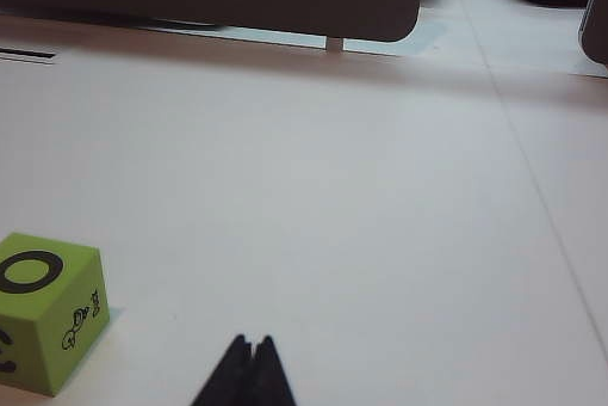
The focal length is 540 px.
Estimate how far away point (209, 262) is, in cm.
35.0
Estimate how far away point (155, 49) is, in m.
0.696
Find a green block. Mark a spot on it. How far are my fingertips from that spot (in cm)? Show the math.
Where the fingertips would meet: at (256, 360), depth ≈ 9.6 cm
Green block: at (26, 312), depth ≈ 24.0 cm
Forward = object depth - fingertip depth = 24.0 - 9.6 = 14.4 cm
Right of the fingertips ≈ -11.4 cm
Down from the fingertips ≈ 3.5 cm
Total distance = √(forward² + right² + down²) = √(14.4² + (-11.4)² + 3.5²) = 18.7 cm
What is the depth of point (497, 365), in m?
0.292
